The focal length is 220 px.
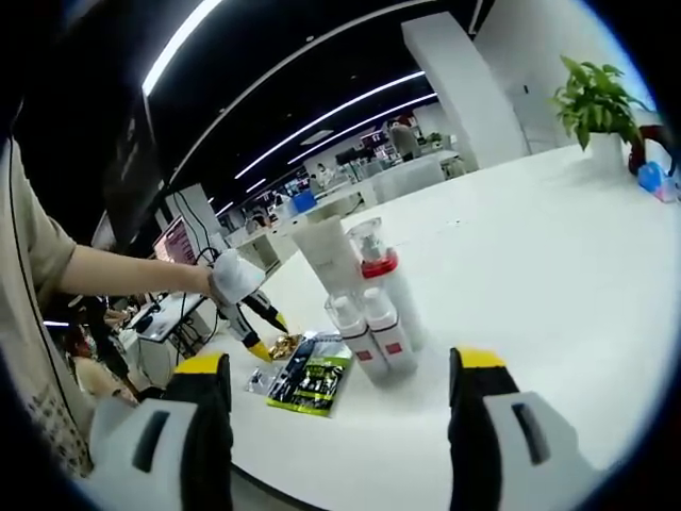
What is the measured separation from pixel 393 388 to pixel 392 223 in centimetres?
62.6

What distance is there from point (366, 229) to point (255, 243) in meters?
4.04

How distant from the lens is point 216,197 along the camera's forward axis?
16.261 ft

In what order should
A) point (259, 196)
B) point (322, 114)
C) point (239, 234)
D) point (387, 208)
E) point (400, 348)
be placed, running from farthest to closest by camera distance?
point (259, 196) → point (322, 114) → point (239, 234) → point (387, 208) → point (400, 348)

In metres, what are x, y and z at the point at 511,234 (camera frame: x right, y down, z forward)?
(0.343, -0.039, 0.346)

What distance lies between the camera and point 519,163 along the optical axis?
27.62 inches

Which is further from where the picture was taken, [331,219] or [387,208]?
[387,208]

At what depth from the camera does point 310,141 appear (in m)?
5.14

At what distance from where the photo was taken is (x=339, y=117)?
4.81m

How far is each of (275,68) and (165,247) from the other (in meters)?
2.65

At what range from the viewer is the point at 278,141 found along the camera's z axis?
4.58 m

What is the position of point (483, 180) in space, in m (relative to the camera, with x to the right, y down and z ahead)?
(0.584, -0.298, 0.728)

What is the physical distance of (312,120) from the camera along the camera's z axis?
14.207 ft

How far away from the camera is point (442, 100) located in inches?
84.55

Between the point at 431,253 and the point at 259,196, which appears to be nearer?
the point at 431,253

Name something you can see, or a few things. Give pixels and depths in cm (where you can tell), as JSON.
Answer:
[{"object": "white table", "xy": [552, 267]}, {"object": "upright bottles", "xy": [389, 339], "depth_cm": 20.4}]

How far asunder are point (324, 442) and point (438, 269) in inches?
13.28

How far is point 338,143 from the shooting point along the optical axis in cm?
507.4
